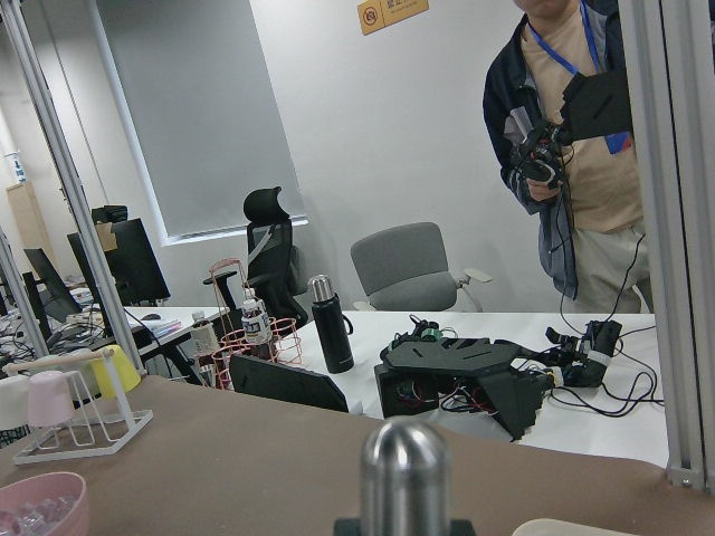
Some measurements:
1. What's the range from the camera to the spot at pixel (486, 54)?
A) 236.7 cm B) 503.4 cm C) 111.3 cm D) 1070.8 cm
A
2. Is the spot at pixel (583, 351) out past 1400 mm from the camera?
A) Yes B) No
B
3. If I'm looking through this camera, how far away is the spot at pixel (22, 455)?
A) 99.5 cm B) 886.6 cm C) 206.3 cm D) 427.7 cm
A
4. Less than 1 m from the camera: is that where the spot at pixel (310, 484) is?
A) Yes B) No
A
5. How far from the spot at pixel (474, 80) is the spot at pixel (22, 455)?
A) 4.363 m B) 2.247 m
B
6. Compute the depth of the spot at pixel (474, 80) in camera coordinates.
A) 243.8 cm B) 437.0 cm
A
